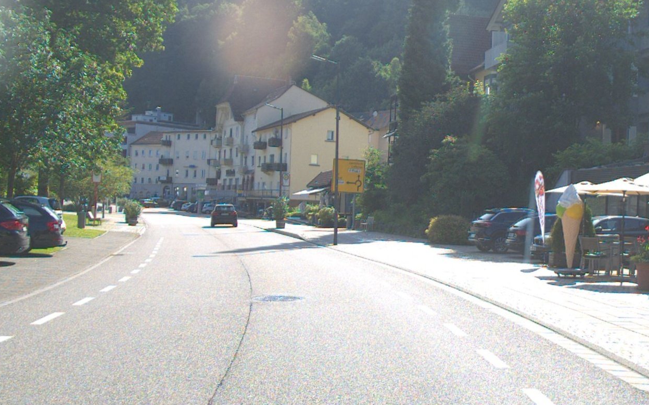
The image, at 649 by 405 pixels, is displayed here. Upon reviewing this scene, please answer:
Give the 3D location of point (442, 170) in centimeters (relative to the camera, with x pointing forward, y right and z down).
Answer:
(4039, 571, -145)

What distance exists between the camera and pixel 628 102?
3870 cm

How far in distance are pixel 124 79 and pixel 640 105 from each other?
117ft

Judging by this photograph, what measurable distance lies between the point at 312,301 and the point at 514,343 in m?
4.85

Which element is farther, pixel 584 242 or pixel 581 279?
pixel 584 242

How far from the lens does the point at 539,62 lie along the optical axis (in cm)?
3910

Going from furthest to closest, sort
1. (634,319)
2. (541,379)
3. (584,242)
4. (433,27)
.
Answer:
(433,27) → (584,242) → (634,319) → (541,379)

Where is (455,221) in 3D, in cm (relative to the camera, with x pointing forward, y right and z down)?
(3504, 550, 77)

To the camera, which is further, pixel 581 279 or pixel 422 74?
pixel 422 74

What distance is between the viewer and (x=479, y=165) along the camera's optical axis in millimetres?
39566

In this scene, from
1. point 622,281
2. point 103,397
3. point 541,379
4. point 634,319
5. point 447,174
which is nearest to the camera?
point 103,397

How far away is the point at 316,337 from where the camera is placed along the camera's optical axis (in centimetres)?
968

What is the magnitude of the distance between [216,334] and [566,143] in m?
34.2

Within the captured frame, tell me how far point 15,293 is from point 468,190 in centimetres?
2808

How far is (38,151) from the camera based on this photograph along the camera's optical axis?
25.8 metres

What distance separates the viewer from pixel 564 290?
15.3m

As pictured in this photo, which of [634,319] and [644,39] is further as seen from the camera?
[644,39]

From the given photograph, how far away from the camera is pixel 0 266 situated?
19.5 metres

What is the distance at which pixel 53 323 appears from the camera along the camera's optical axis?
10862 mm

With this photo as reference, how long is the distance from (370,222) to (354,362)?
4123cm

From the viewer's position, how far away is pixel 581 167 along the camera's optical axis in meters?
33.4

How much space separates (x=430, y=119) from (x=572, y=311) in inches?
1299

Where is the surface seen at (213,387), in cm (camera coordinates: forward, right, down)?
(718, -93, 148)
